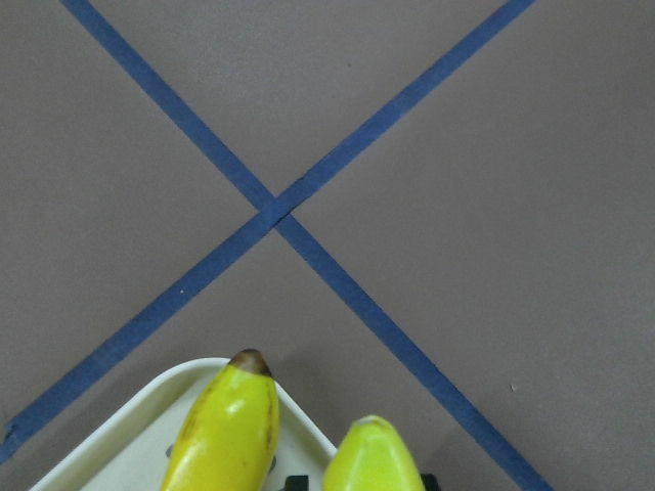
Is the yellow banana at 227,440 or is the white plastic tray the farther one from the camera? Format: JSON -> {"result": "white plastic tray"}
